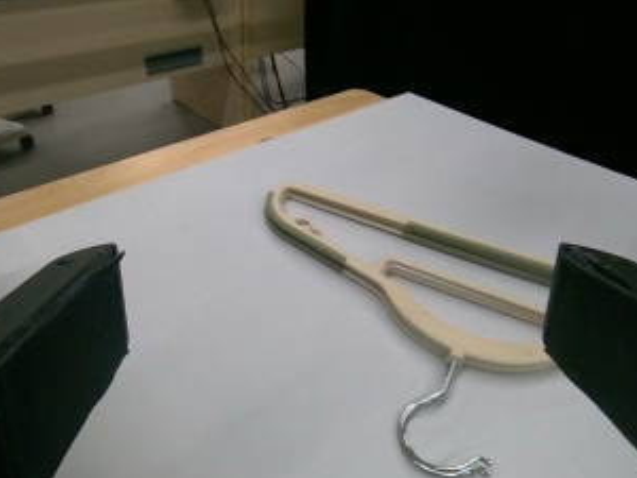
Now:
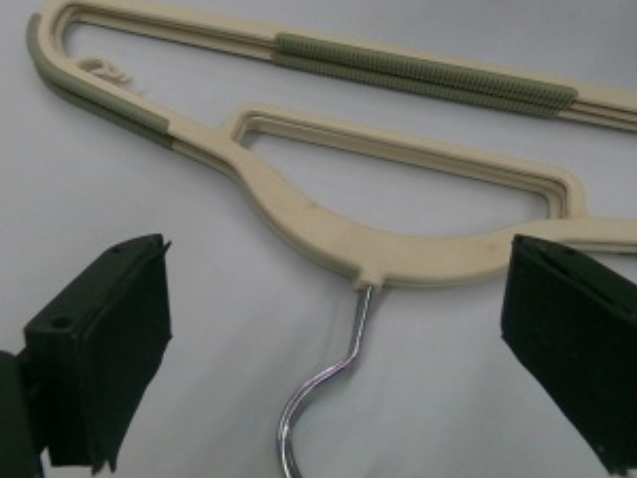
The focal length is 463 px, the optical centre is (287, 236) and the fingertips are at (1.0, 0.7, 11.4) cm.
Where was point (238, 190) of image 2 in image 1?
[380, 301]
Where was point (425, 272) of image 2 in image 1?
[488, 357]
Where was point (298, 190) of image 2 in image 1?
[417, 303]
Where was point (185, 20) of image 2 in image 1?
[354, 206]
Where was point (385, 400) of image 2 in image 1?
[460, 421]
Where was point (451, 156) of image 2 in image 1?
[506, 301]
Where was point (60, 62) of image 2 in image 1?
[284, 217]
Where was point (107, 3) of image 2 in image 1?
[310, 191]
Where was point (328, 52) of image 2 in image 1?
[437, 235]
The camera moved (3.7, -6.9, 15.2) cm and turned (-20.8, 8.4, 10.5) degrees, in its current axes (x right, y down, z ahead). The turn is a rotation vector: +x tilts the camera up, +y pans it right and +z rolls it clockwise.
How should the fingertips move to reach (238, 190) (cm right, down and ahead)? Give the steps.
Same point in image 1: (380, 301)
Lens distortion: small
Without the rotation = (380, 301) rotated by (20.8, -8.4, -10.5) degrees = (306, 120)
Shift in y = 120 − 190 = -70 px
Pixels from centre = 120 − 236 = -116 px
Depth = (focal length × move down − pixels from centre × move ahead) ÷ shift = (463 × (-6.9) − (-116) × 15.2) ÷ (-70) = (-3194.7 − (-1763.2)) ÷ (-70) = -1431.5 ÷ (-70) = 20.4 cm
Right of the camera = (x − centre x) × depth ÷ focal length = (238 − 287) × 20.4 ÷ 463 = -2.2 cm
Down from the camera = (y − centre y) × depth ÷ focal length = (190 − 236) × 20.4 ÷ 463 = -2.0 cm
Offset = (right, down, depth) − fingertips = (-2.2, -2.0, 20.4) − (1.0, 0.7, 11.4) = (-3.2, -2.7, 9.0) cm
Between the fingers? no
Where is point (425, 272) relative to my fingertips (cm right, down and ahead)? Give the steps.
Same point in image 1: (488, 357)
Lens distortion: small
Without the rotation = (488, 357) rotated by (20.8, -8.4, -10.5) degrees = (412, 155)
Shift in y = 155 − 272 = -117 px
Pixels from centre = 155 − 236 = -81 px
Depth = (focal length × move down − pixels from centre × move ahead) ÷ shift = (463 × (-6.9) − (-81) × 15.2) ÷ (-117) = (-3194.7 − (-1231.2)) ÷ (-117) = -1963.5 ÷ (-117) = 16.8 cm
Right of the camera = (x − centre x) × depth ÷ focal length = (425 − 287) × 16.8 ÷ 463 = 5.0 cm
Down from the camera = (y − centre y) × depth ÷ focal length = (272 − 236) × 16.8 ÷ 463 = 1.3 cm
Offset = (right, down, depth) − fingertips = (5.0, 1.3, 16.8) − (1.0, 0.7, 11.4) = (4.0, 0.6, 5.4) cm
Between the fingers? no
